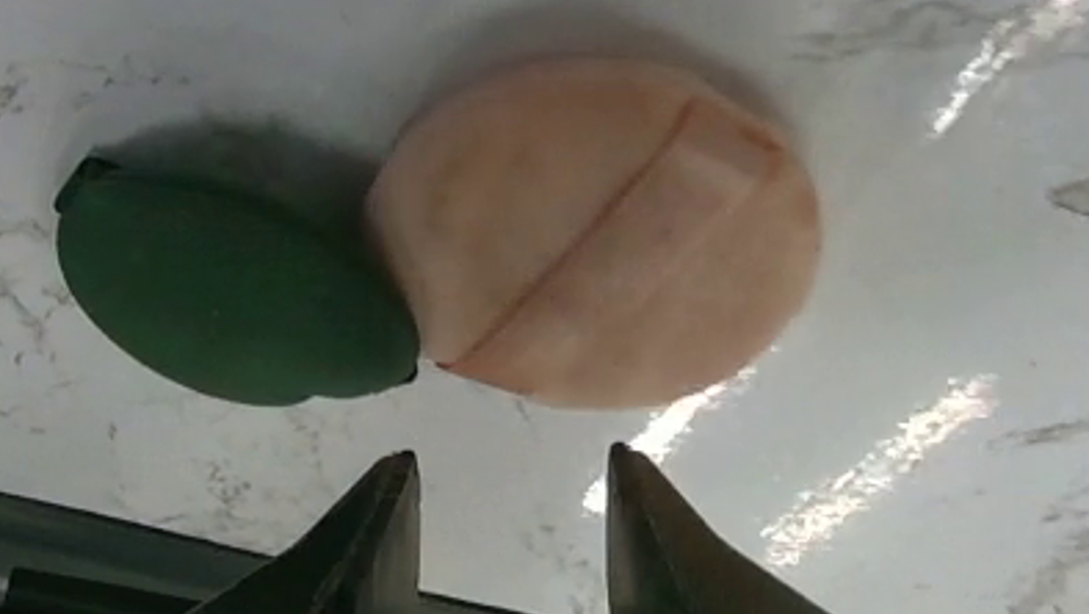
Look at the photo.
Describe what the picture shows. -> A dark green oval object with pointed ends sits beside a larger rounded peach-coloured object on a white marbled surface, with two dark gripper fingers at the bottom.
How wide do my fingers need to spread to hold the object located at (230, 280) (inches)? -> Approx. 2.0 inches.
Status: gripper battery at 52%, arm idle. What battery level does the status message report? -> 52%
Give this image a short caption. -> Green and peach objects on a marbled surface
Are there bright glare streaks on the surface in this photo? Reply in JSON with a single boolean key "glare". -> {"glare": true}
Guess how far the peach disc located at (595, 230) is from the lens. Give it in inches. -> Approx. 5.3 inches.
Depth of the object located at (230, 280) from the viewer (inches)? -> Approx. 5.8 inches.
